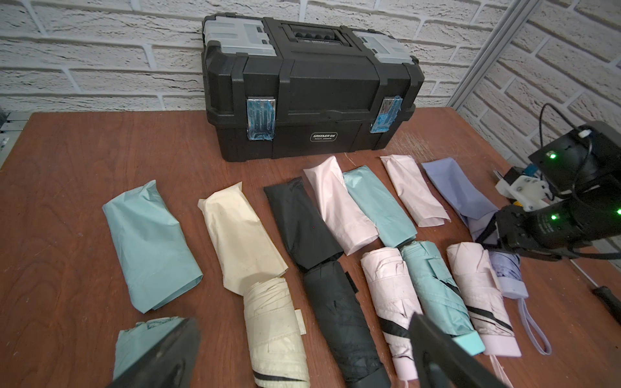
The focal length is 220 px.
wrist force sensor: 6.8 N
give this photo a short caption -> folded umbrellas and sleeves by a toolbox
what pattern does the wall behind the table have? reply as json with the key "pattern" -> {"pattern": "brick"}
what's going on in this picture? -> several folded umbrellas and fabric sleeves in soft colours are laid out on a brown wooden table in front of a black toolbox, with a robotic gripper off to the right.
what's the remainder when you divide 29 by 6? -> the remainder is 5.
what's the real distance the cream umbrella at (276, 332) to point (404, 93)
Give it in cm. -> 44.3 centimeters or so.
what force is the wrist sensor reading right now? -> the wrist force sensor reads 6.8 N.
